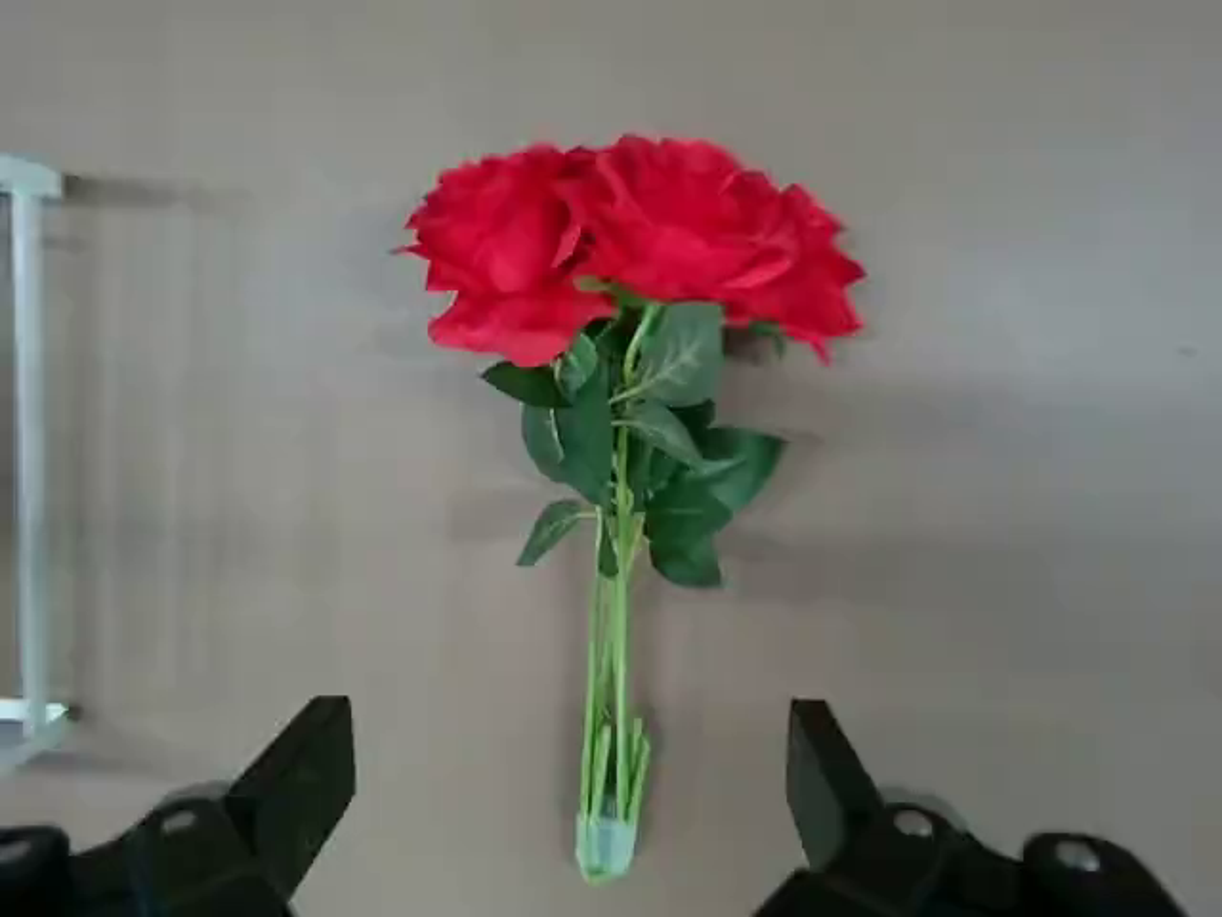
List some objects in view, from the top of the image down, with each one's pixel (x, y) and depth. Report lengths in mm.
- red flower bouquet: [608, 283], 296 mm
- white metal rack: [42, 723], 419 mm

